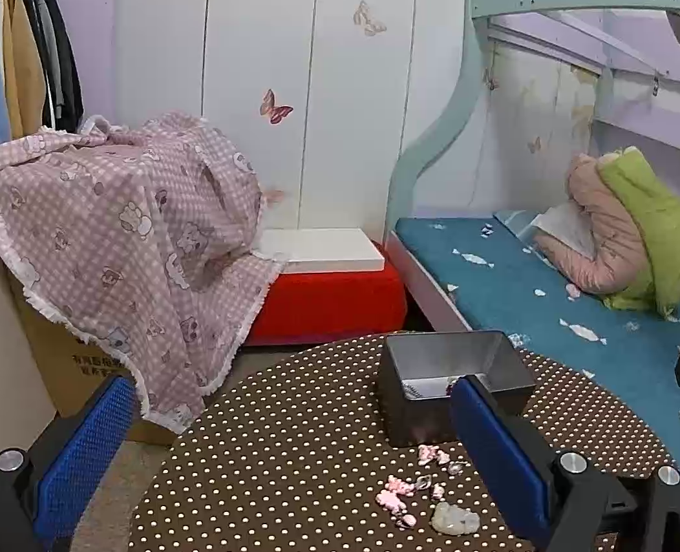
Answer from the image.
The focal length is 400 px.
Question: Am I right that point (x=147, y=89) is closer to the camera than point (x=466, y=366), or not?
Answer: No.

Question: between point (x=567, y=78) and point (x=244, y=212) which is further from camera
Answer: Point (x=567, y=78).

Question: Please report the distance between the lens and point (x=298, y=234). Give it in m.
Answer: 1.57 m.

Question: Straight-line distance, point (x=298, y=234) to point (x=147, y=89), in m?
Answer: 0.82 m.

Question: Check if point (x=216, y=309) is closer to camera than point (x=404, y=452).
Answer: No.

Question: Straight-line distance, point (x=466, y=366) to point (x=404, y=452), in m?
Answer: 0.14 m.

